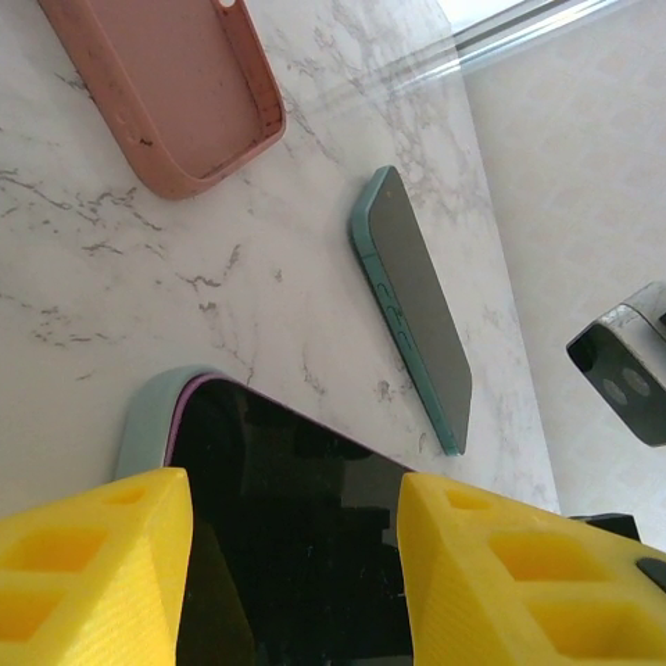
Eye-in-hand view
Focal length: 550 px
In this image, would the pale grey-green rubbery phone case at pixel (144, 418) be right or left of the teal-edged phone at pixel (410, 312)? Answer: Left.
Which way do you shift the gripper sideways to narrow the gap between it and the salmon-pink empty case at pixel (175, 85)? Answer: Left.
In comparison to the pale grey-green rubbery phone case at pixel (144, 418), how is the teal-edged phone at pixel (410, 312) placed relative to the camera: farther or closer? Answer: Farther.
